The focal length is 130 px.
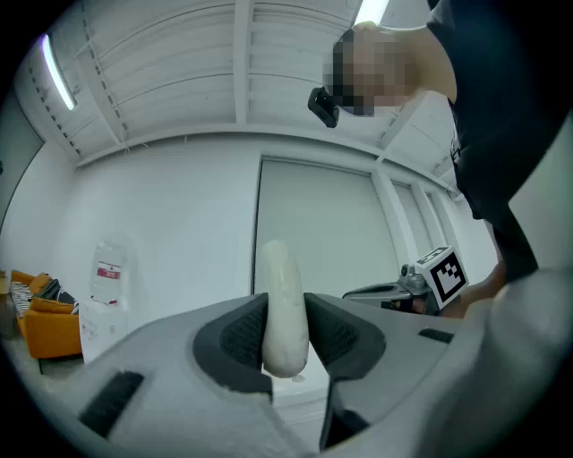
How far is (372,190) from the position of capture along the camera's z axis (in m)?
1.68

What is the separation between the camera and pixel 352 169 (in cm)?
173.0

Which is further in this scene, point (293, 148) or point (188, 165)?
point (293, 148)

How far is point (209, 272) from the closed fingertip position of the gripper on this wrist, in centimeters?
92.7

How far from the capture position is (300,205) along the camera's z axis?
4.457 ft

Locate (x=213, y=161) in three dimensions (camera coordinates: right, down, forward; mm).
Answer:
(-767, -701, 1227)

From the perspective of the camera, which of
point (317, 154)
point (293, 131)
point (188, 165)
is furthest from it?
point (317, 154)

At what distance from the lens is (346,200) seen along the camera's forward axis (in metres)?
1.50

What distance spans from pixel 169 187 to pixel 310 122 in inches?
68.06

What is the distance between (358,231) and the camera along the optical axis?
1.36 m

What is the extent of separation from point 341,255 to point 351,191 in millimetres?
857

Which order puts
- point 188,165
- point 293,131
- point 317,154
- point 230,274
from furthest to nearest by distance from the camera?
point 317,154 → point 293,131 → point 188,165 → point 230,274

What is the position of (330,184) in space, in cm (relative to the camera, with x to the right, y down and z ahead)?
(53.3, -53.4, 156.0)

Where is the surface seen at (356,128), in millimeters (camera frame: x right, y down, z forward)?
(928, -1336, 1440)

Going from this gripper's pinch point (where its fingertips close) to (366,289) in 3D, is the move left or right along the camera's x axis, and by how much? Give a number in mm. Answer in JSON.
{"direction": "right", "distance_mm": 141}

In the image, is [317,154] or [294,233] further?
[317,154]

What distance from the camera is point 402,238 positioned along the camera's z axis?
4.215 feet

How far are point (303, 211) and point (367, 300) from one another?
1.19 metres

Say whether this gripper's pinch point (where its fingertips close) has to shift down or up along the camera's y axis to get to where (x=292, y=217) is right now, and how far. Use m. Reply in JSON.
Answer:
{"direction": "up", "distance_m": 0.155}

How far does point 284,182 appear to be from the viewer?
4.752ft

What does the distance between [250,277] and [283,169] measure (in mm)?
1237

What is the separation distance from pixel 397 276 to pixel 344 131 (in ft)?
6.33

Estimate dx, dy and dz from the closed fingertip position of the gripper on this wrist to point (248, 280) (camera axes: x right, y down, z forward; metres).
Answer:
(-0.265, 0.295, 0.739)

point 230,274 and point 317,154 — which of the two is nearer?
point 230,274

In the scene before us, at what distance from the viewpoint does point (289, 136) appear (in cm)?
156.0

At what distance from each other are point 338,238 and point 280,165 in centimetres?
108.3

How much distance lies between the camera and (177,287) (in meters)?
0.74
